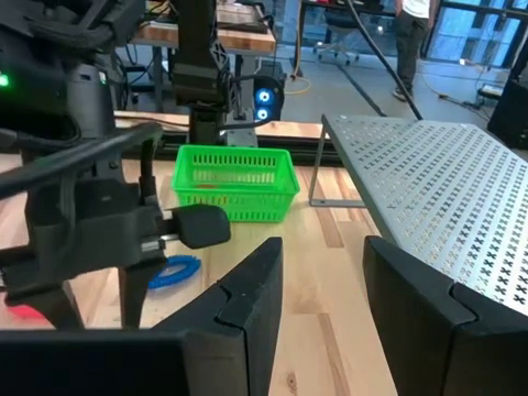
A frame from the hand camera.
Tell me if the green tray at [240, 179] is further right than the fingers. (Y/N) N
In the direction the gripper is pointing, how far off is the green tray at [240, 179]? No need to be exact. 41 cm
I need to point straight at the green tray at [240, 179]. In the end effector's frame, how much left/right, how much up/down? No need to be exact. left 10 cm; down 11 cm
